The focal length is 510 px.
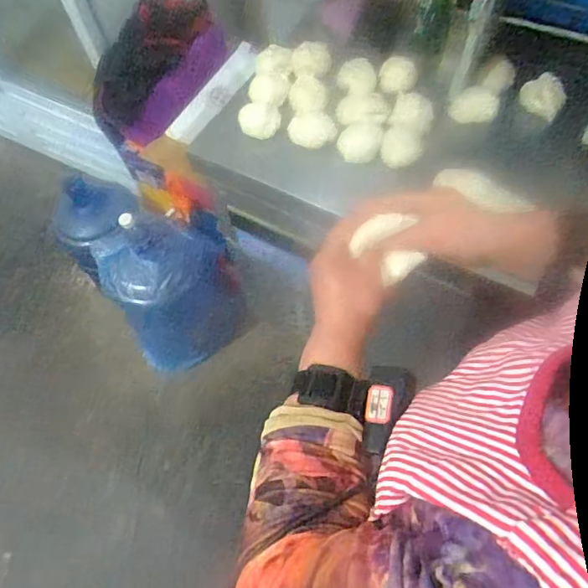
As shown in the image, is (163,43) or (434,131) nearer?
(434,131)

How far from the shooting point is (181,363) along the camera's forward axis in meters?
1.455

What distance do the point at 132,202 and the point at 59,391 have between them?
64.5 cm

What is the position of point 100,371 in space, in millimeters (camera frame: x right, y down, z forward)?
(-615, 247, 1617)

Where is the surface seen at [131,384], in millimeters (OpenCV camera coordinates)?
(-526, 293, 1640)

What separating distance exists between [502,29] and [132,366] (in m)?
1.364

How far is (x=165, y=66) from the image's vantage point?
1.279m

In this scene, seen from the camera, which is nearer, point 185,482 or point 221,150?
point 221,150

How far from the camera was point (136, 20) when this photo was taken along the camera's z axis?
1.166m

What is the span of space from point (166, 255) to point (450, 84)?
0.702m

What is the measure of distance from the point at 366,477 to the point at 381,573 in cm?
13.8

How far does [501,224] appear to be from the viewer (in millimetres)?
452

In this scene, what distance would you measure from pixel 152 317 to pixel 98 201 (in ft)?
1.200

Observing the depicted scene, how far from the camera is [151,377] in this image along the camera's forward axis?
1.658 meters

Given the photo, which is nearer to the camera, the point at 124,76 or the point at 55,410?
the point at 124,76

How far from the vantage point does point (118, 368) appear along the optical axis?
1.630m

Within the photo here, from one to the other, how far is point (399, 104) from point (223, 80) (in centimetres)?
50.4

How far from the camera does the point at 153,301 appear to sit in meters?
1.238

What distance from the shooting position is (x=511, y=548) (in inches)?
7.57

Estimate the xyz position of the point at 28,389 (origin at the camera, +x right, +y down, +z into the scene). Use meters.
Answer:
(-0.811, 0.293, 1.553)

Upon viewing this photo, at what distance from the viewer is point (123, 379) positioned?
1.633 m

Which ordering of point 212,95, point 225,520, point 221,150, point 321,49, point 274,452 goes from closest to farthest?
point 274,452 → point 221,150 → point 321,49 → point 212,95 → point 225,520

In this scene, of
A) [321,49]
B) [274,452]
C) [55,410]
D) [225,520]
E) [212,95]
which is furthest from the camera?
[55,410]
